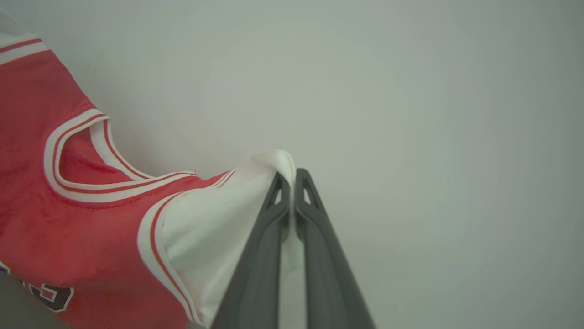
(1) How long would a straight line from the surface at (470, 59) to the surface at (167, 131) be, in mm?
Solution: 363 millimetres
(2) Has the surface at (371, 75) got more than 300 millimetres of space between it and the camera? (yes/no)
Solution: no
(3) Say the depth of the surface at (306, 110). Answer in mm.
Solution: 258 millimetres
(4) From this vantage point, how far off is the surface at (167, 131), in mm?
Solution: 304 millimetres
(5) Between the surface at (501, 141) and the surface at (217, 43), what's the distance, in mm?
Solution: 331 millimetres
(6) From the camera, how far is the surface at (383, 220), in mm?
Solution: 274 millimetres
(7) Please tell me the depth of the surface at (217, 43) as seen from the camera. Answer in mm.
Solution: 259 millimetres
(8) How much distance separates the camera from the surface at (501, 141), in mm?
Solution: 226 millimetres
